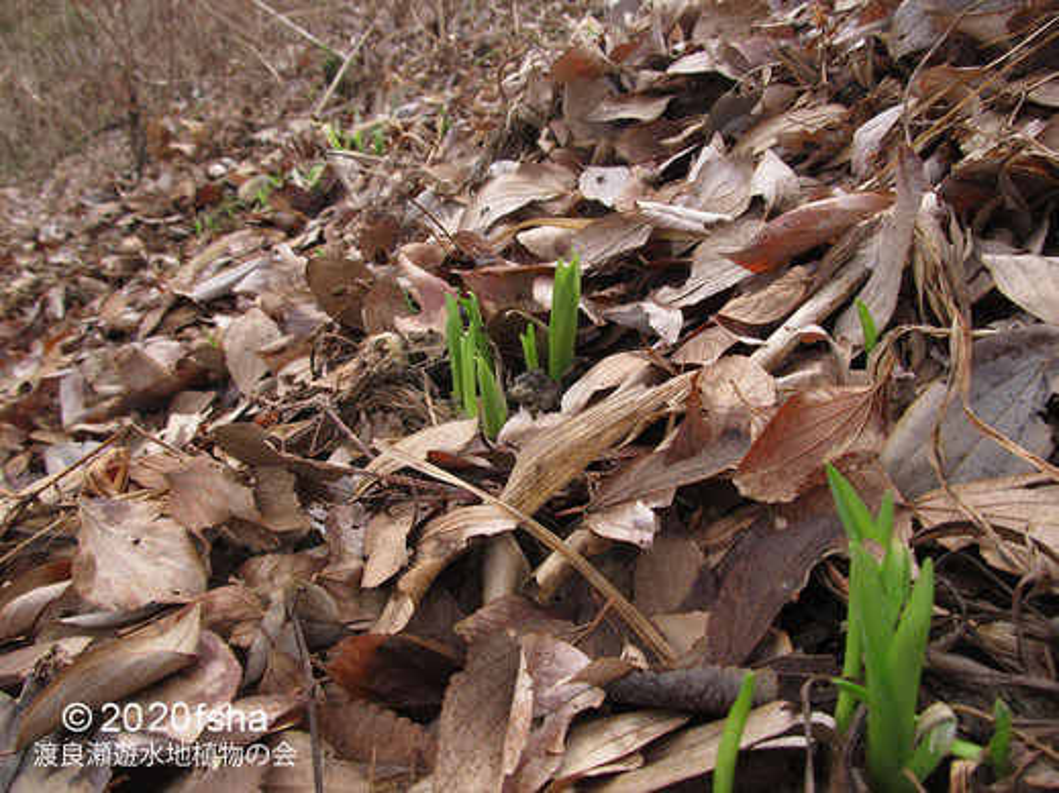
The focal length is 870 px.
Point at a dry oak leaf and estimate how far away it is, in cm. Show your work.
Location: (113, 673)
Edges: (15, 741), (198, 624)
Apparent size = sqrt((198 - 15)^2 + (741 - 624)^2) = 217 px
Real size ≈ 7.1 cm
Depth = focal length * real size / apparent size = 870 * 7.1 / 217 = 28.5 cm
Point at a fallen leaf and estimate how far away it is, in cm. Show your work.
Location: (700, 749)
Edges: (598, 789), (792, 712)
Apparent size = sqrt((792 - 598)^2 + (789 - 712)^2) = 209 px
Real size ≈ 5.3 cm
Depth = focal length * real size / apparent size = 870 * 5.3 / 209 = 22.1 cm
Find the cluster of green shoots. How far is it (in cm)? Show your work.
Location: (882, 665)
Edges: (829, 465), (898, 791)
Apparent size = sqrt((898 - 829)^2 + (791 - 465)^2) = 333 px
Real size ≈ 7.5 cm
Depth = focal length * real size / apparent size = 870 * 7.5 / 333 = 19.6 cm
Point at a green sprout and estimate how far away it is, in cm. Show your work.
Location: (472, 365)
Edges: (449, 294), (492, 437)
Apparent size = sqrt((492 - 449)^2 + (437 - 294)^2) = 149 px
Real size ≈ 5.7 cm
Depth = focal length * real size / apparent size = 870 * 5.7 / 149 = 33.3 cm
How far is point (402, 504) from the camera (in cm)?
31.6
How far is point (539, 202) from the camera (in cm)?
47.9
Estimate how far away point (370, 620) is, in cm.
29.6
